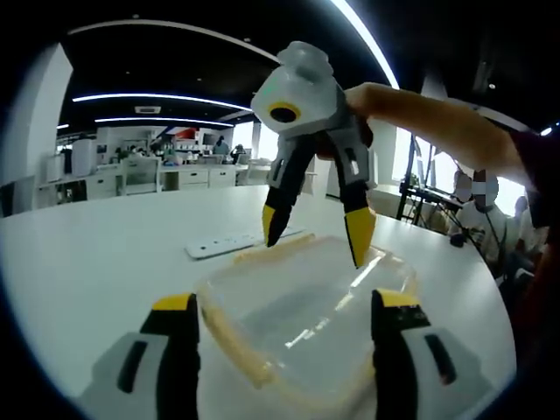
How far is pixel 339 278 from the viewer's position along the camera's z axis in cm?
27.6

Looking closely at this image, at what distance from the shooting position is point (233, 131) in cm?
643.8

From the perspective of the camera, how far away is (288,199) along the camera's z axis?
211 mm

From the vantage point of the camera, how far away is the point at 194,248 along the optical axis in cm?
30.3

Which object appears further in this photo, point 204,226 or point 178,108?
point 178,108

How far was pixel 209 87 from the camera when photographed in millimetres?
3810

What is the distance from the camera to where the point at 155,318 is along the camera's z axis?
0.064 m

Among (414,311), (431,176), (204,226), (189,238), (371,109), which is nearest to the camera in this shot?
(414,311)

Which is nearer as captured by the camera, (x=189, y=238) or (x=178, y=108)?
(x=189, y=238)

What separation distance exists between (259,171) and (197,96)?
3.725 meters

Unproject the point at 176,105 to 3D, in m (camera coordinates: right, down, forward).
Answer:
(-3.717, -3.632, 4.889)

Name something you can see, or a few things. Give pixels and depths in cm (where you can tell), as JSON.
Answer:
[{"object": "white power strip", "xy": [232, 243], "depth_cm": 35.1}, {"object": "white table", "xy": [96, 254]}, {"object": "clear lid", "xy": [302, 302]}, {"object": "storage box", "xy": [306, 323], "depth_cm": 18.2}]

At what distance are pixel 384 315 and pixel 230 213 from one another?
1.702ft

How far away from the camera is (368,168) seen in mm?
140

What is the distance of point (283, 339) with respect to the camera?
15.8 cm

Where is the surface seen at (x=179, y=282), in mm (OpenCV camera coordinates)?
(-146, 102, 217)

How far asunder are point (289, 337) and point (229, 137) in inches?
287.54

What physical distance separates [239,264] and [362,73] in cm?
401.9
